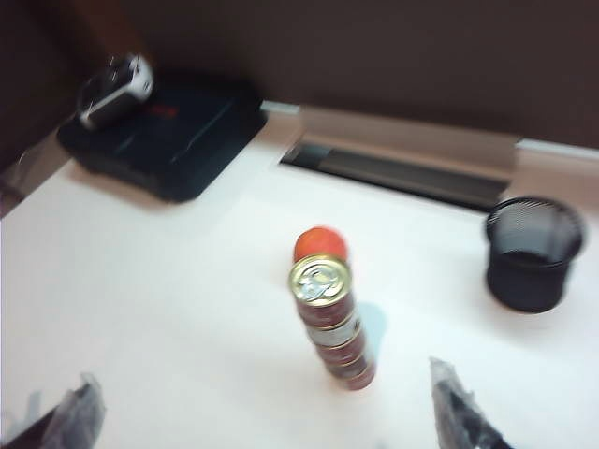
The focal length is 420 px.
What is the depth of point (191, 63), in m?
0.899
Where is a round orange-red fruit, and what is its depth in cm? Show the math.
Pixel: (321, 238)
Opposite edges: (295, 244), (344, 243)
Size in the image = √((344 − 295)² + (244 − 243)²) = 49 px
Real size ≈ 6.2 cm
Distance from the camera = focal length × real size ÷ size in the image = 420 × 6.2 ÷ 49 = 53.1 cm
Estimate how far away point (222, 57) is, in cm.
82.7
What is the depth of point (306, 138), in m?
0.792
